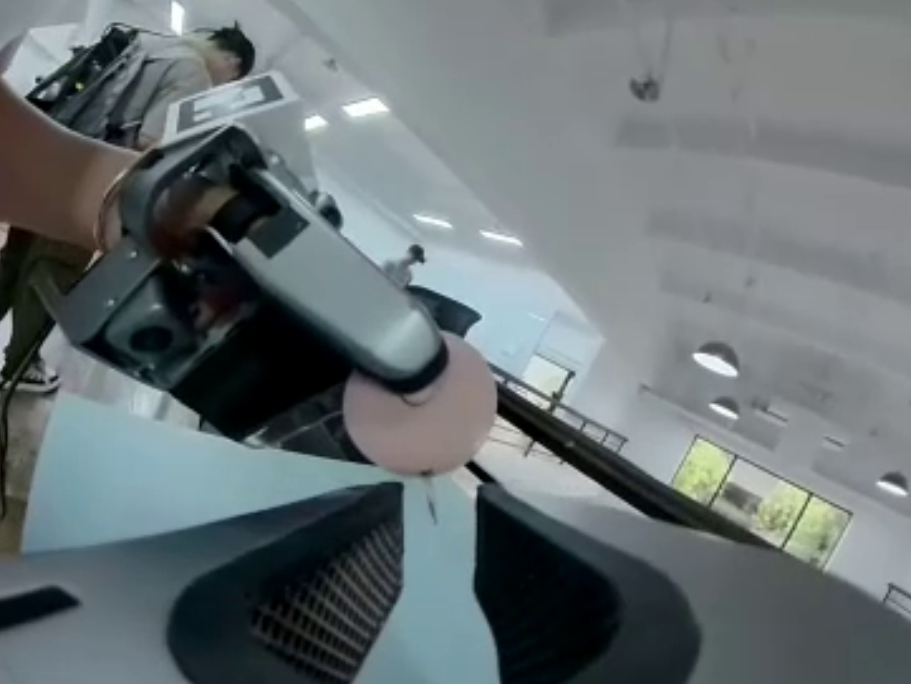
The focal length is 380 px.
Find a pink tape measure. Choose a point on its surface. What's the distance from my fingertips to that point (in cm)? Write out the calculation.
Where the fingertips would meet: pixel (423, 467), depth ≈ 10.7 cm
Pink tape measure: pixel (417, 415), depth ≈ 12.5 cm
Forward = object depth - fingertip depth = 12.5 - 10.7 = 1.8 cm
Right of the fingertips ≈ -0.3 cm
Down from the fingertips ≈ -1.0 cm
Total distance = √(forward² + right² + down²) = √(1.8² + (-0.3)² + (-1.0)²) = 2.1 cm
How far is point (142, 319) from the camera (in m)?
0.125
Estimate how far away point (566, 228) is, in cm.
399.3
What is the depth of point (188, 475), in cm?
39.3
